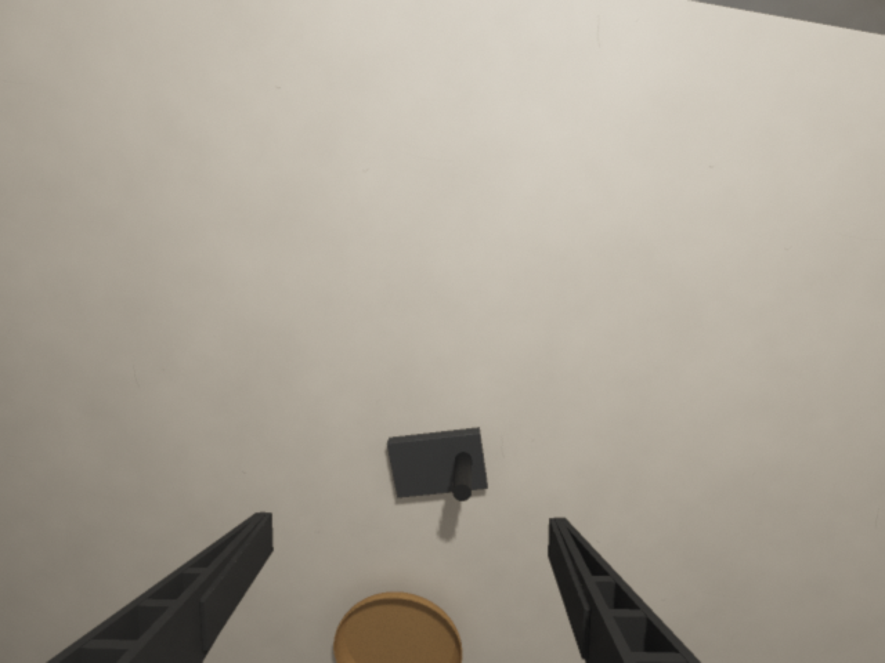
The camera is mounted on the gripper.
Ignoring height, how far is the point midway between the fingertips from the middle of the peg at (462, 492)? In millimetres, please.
108
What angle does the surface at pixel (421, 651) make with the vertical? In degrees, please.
90
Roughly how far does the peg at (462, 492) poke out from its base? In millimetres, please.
45
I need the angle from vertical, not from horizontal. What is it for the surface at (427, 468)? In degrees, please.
90
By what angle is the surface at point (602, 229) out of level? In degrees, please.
0
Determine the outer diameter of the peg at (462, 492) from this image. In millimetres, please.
13
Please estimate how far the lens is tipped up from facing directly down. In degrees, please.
14
